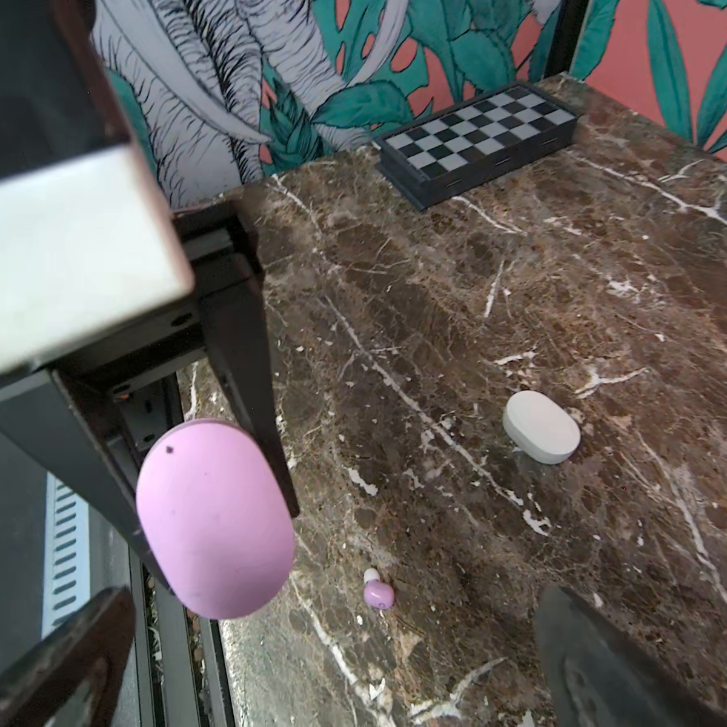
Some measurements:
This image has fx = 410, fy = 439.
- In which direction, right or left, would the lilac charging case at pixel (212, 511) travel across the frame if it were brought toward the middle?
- Right.
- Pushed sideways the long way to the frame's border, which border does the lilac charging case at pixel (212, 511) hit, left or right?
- Right.
